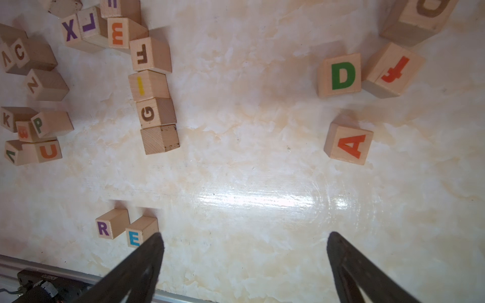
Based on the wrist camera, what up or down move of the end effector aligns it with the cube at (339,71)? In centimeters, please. up: 7.7
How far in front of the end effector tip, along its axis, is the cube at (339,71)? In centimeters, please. 9.5
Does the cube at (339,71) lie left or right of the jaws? right
